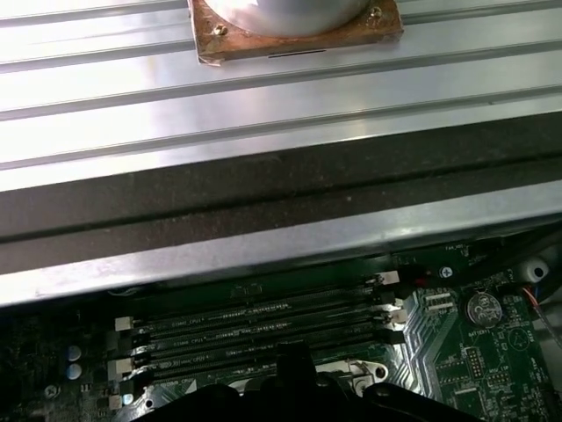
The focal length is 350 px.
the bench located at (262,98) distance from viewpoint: 255 millimetres.
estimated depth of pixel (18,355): 187 millimetres.
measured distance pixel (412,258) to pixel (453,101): 135 millimetres.
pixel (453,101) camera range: 261 millimetres.
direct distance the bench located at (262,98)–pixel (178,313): 160 millimetres.
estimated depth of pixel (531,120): 62 millimetres.
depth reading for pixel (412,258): 208 millimetres.
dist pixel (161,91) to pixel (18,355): 187 millimetres.
